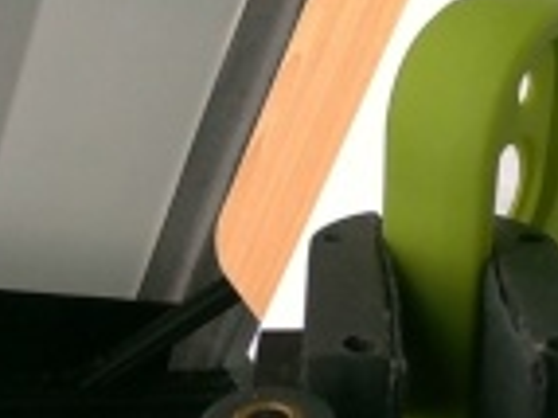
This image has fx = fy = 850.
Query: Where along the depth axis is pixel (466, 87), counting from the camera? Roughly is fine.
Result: The camera is 9 centimeters from pixel (466, 87).
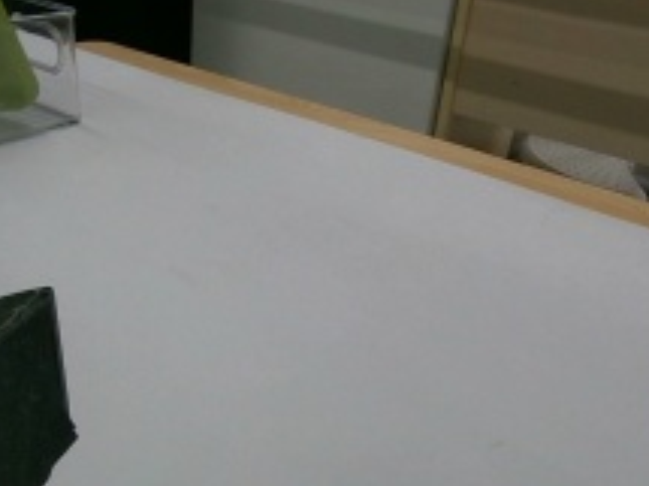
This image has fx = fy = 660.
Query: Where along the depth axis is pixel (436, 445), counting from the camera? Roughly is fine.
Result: The camera is 22 centimeters from pixel (436, 445).
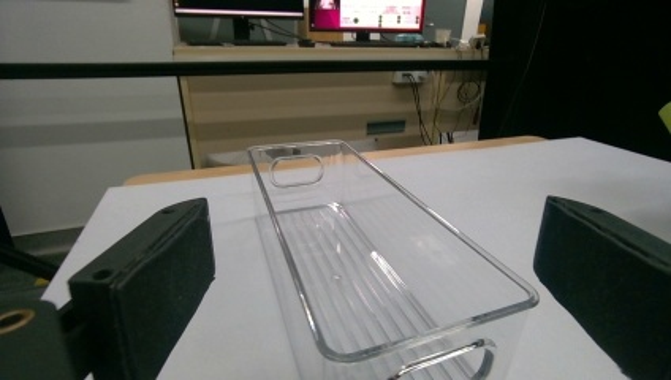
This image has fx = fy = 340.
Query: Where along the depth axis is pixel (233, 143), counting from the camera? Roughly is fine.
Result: The camera is 146 centimeters from pixel (233, 143).
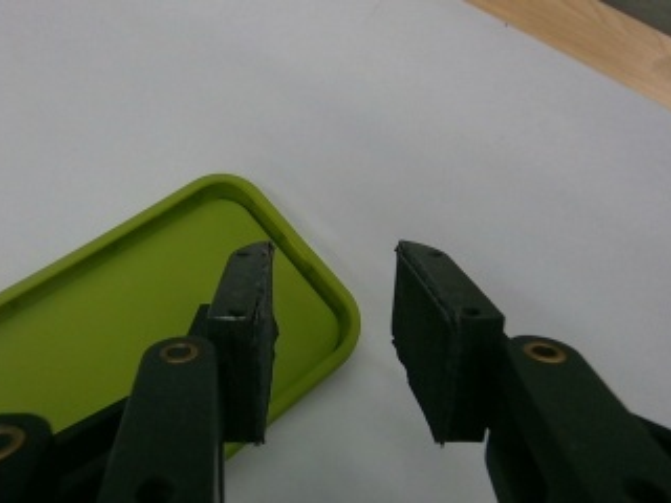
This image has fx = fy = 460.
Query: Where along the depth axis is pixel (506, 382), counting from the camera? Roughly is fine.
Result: The camera is 7 centimeters from pixel (506, 382).
